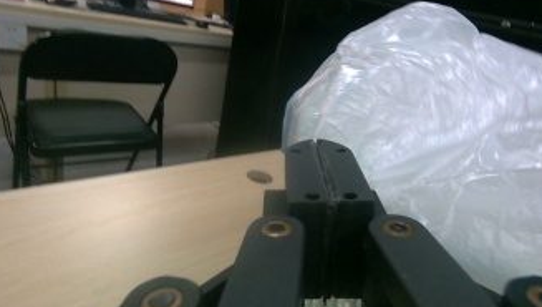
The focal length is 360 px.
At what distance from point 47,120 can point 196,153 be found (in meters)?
0.958

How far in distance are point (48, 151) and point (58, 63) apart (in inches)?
10.75

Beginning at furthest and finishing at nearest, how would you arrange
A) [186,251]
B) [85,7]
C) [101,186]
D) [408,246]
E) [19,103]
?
[85,7], [19,103], [101,186], [186,251], [408,246]

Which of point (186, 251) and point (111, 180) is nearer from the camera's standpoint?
point (186, 251)

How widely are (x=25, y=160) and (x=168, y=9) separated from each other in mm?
1239

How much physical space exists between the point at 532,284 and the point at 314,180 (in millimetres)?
48

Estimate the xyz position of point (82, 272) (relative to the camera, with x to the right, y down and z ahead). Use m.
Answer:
(-0.200, 0.126, 0.386)

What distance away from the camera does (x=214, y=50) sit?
74.18 inches

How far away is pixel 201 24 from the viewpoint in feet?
6.380

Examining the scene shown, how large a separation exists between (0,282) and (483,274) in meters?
0.414

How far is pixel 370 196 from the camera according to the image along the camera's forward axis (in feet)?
0.265

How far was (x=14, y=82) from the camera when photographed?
133.8cm

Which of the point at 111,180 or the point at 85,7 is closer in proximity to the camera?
the point at 111,180

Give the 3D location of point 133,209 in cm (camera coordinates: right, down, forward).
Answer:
(-19.0, 7.8, 50.3)

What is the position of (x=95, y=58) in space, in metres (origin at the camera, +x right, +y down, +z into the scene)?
(-0.516, -0.278, 1.062)

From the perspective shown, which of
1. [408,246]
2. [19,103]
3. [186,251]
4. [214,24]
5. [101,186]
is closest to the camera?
[408,246]

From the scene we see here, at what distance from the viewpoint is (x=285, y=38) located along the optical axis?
1564 millimetres

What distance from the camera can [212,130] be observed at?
2440mm

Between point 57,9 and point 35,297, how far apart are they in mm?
1360

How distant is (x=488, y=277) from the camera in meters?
0.142

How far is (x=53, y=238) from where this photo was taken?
0.423 metres

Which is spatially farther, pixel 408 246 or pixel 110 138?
pixel 110 138

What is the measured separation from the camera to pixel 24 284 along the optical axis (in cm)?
35.7
